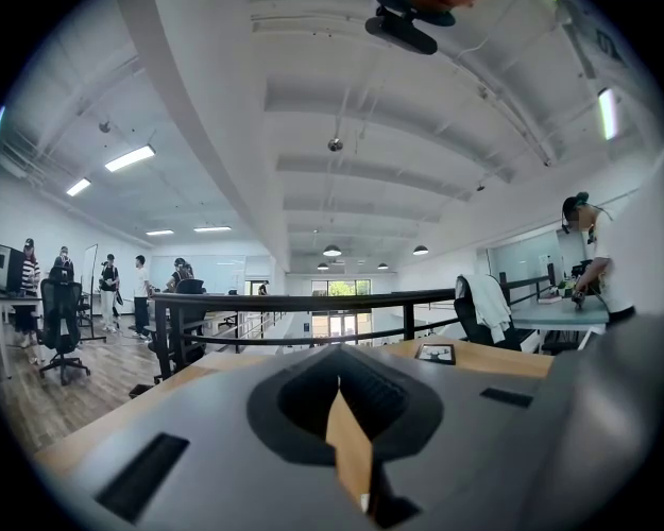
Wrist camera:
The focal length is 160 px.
- What distance is the black railing seen at (312, 304) from the camera at in centimetres? Answer in a sentence.
- It's about 82 centimetres away.
- Is it the case that the surface at (472, 269) lies farther from the camera than the surface at (222, 149)? (Y/N)
- Y
- Find how much deeper the surface at (194, 269) is than the surface at (418, 298) in this image. Report lengths in centimetres. Tell me briefly.
- 346 centimetres, approximately.
